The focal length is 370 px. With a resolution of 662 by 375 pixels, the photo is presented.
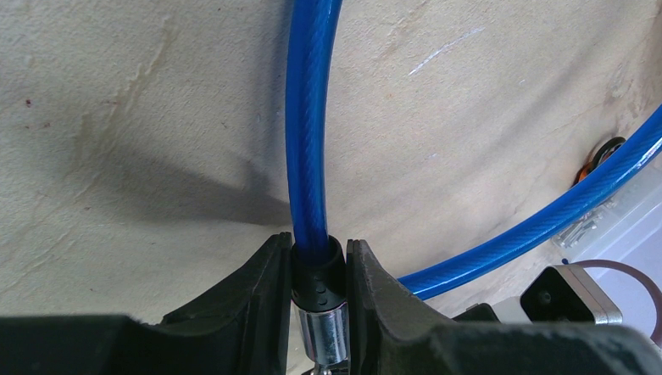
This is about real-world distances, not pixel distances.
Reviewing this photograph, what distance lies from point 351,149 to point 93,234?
0.096m

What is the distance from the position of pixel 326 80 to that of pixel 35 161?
80mm

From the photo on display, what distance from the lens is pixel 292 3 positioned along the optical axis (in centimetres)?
10.0

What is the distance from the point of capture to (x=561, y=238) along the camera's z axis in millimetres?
406

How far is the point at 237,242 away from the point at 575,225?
0.402 m

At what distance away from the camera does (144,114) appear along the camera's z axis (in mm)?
101

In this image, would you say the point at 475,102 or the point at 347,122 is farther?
the point at 475,102

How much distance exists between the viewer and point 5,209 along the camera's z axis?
0.100 meters

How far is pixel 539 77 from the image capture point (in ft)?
0.605

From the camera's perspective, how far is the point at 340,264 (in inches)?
5.23

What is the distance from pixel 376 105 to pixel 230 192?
6.5 cm

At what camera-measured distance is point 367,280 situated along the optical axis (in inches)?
3.71

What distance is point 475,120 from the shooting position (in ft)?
0.596

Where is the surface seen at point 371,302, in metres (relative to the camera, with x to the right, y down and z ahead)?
(0.009, 0.025, 0.080)

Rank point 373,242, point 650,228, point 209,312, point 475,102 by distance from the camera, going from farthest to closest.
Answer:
point 650,228
point 373,242
point 475,102
point 209,312

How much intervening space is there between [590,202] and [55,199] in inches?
7.88

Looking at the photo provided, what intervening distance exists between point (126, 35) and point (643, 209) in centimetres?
48.2

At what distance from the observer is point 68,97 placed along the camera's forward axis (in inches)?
3.52

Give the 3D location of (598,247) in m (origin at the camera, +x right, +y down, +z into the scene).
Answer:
(0.295, 0.066, 0.390)

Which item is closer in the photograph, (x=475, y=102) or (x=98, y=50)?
(x=98, y=50)

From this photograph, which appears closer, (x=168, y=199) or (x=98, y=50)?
(x=98, y=50)

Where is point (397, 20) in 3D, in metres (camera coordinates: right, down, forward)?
(0.022, -0.056, 0.120)

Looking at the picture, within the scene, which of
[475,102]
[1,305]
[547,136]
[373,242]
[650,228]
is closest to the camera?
[1,305]
